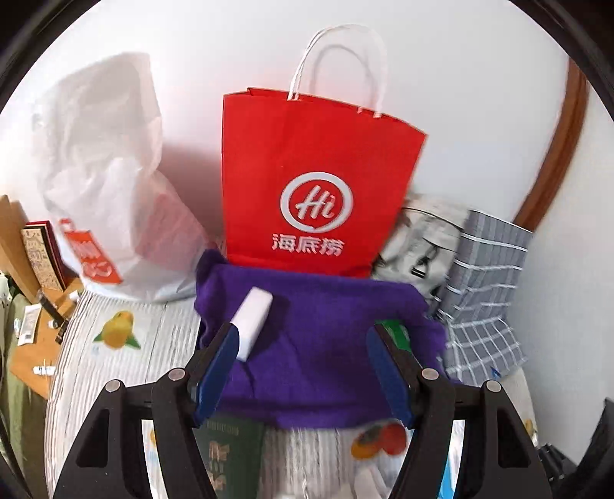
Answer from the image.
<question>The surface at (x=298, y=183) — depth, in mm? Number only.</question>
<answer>253</answer>
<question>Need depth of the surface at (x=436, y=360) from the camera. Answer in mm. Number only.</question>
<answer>291</answer>
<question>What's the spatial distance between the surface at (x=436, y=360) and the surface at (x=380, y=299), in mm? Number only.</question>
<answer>138</answer>
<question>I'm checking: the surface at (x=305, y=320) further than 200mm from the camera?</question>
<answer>Yes.</answer>
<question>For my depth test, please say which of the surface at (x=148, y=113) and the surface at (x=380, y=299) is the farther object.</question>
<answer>surface at (x=380, y=299)</answer>
